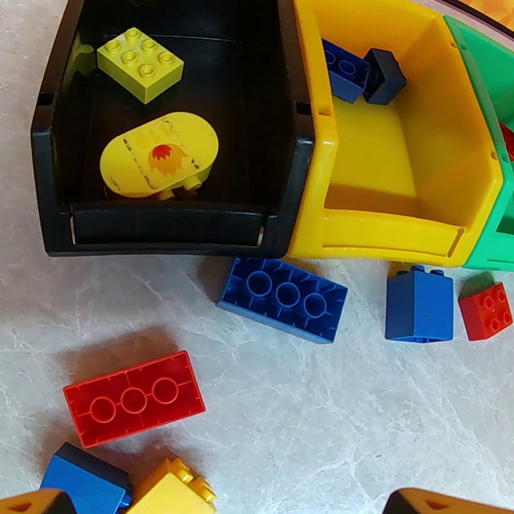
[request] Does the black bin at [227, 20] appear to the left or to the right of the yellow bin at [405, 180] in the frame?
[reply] Left
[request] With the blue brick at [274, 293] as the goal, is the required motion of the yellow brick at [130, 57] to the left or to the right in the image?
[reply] Right
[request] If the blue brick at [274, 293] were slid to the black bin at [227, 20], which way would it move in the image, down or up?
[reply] Up
